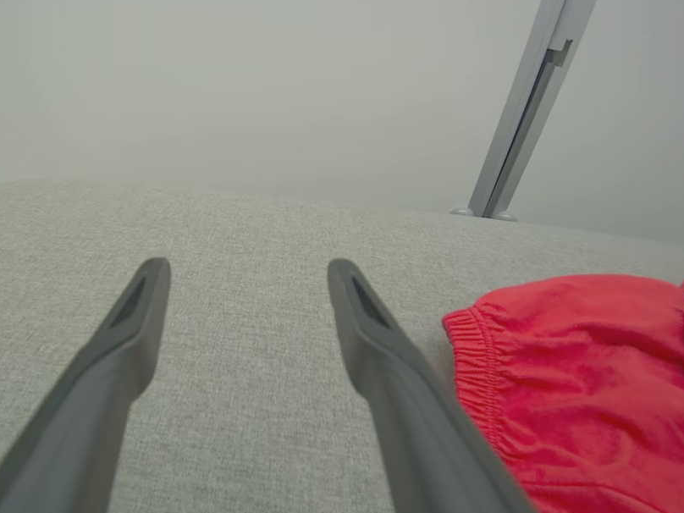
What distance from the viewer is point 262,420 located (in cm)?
18.9

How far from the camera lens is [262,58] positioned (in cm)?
59.1

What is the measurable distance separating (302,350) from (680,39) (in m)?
0.685

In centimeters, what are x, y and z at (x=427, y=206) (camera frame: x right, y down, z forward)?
(13.9, -8.5, 73.0)

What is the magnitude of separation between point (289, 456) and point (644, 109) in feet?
2.350

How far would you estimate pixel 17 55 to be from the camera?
0.565 m

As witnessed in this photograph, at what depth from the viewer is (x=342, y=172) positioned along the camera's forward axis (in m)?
0.694

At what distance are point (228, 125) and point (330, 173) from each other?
0.608 ft

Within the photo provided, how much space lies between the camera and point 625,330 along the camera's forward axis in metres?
0.230

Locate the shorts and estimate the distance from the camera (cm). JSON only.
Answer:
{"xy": [609, 390], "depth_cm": 20.7}

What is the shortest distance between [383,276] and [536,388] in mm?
117

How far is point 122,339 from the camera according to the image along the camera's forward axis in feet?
0.238

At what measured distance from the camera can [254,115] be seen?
0.636m

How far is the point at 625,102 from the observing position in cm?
64.7

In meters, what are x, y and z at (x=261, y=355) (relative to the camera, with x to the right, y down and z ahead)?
(-0.043, 0.054, 0.220)

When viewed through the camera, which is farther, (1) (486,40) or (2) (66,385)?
(1) (486,40)

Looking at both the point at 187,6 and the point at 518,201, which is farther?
the point at 518,201

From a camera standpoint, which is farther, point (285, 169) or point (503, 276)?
point (285, 169)
